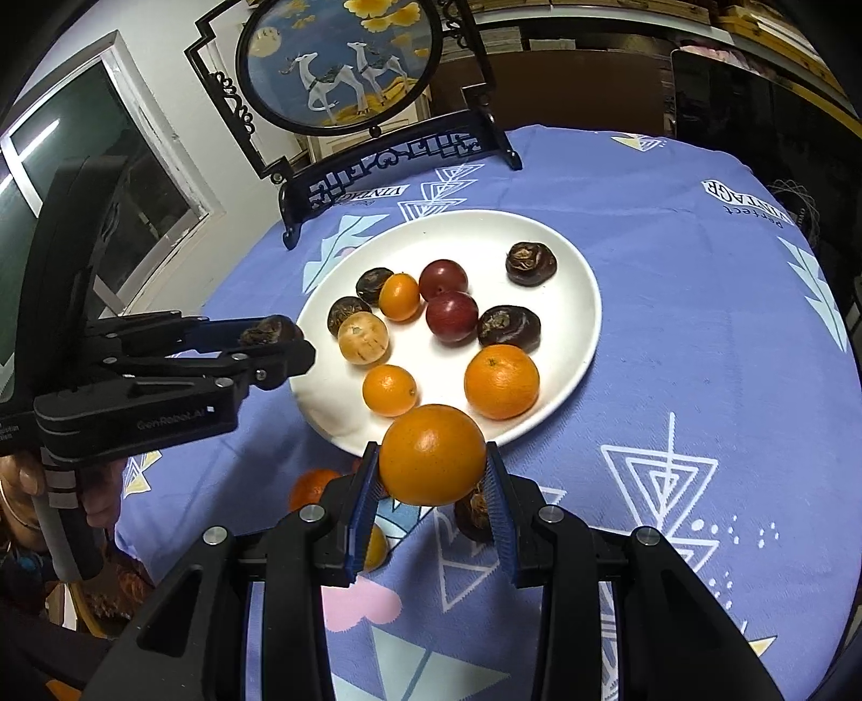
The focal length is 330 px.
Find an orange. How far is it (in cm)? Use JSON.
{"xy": [432, 454], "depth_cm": 9.9}
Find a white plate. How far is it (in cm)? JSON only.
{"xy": [571, 281], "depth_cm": 23.9}
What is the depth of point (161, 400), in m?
0.08
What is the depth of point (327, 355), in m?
0.28
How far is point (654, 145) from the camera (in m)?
0.38
